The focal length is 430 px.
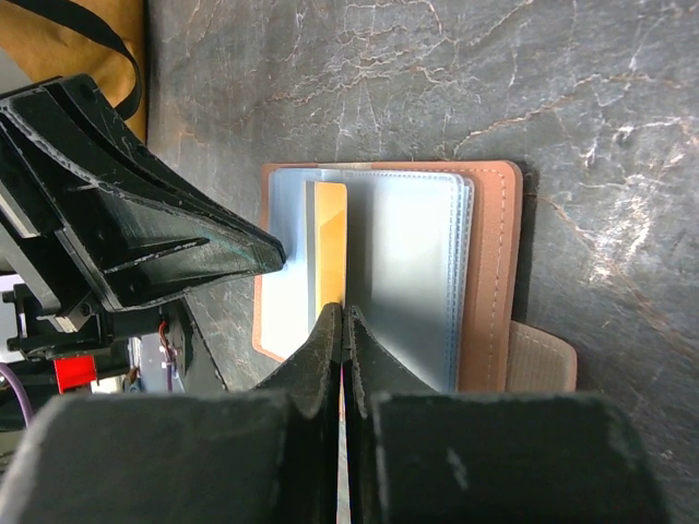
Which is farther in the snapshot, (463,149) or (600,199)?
(463,149)

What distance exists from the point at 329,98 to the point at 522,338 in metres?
0.121

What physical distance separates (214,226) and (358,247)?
0.072 meters

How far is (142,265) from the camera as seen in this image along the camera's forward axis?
20.6 cm

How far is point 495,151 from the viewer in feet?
0.369

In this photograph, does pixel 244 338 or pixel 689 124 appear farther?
pixel 244 338

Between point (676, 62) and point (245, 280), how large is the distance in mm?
252

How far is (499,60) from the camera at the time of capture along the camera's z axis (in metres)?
0.108

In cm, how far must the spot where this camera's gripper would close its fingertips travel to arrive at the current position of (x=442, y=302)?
3.9

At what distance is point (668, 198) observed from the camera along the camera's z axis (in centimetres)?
8.1

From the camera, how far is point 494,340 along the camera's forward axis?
11.4 centimetres

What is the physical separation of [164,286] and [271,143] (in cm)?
9.2

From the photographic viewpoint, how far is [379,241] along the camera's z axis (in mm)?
147

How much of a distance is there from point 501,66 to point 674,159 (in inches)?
1.86

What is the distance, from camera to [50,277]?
0.187 m

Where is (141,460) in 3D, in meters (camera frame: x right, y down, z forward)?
(-0.015, 0.014, 0.031)

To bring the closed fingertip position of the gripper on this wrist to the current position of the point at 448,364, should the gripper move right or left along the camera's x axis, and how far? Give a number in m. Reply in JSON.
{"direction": "right", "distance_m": 0.032}

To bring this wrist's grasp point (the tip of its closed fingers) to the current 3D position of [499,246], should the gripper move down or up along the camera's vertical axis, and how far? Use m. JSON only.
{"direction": "up", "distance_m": 0.022}

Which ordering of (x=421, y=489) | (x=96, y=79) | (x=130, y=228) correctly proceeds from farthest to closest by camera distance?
1. (x=96, y=79)
2. (x=130, y=228)
3. (x=421, y=489)

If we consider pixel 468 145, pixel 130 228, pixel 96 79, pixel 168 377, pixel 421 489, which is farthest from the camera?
pixel 168 377

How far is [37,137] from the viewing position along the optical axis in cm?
15.7

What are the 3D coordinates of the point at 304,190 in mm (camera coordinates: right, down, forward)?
(-19, -32, 187)

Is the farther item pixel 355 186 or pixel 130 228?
pixel 130 228

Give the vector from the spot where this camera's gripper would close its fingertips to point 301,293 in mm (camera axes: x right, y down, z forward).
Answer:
(-19, -4, 46)

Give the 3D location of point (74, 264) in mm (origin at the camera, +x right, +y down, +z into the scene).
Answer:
(-128, 1, 199)

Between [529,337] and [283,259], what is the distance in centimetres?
12.4

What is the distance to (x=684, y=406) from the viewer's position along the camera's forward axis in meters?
0.084
